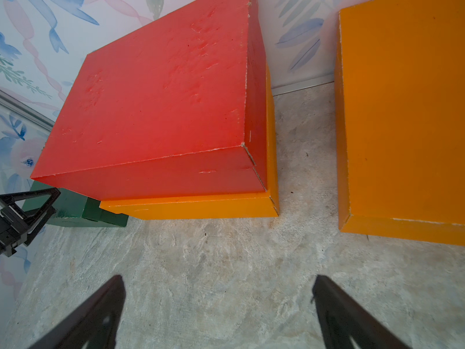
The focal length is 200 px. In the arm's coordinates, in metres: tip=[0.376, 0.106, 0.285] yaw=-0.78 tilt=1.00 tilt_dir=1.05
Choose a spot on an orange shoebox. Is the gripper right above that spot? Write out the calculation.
Orange shoebox: pixel (426, 121)
Spot straight below the gripper: (287, 286)
Gap right in the image ≈ 0.190 m
Gap up in the image ≈ 0.157 m
Image right, in the arm's axes = (cos(yaw), sin(yaw)) = (cos(-0.78), sin(-0.78)) = (0.711, -0.703)
Image up, in the arm's axes = (-sin(yaw), cos(yaw)) = (0.703, 0.711)
Move = gap right * image right + gap up * image up = 0.190 * (0.711, -0.703) + 0.157 * (0.703, 0.711) = (0.245, -0.022) m
New position = tip + move = (0.376, 0.106) + (0.245, -0.022) = (0.621, 0.084) m
Length of the move = sqrt(0.245^2 + (-0.022)^2) = 0.246 m
Lined up (within 0.02 m)? 0.246 >= 0.02, so no
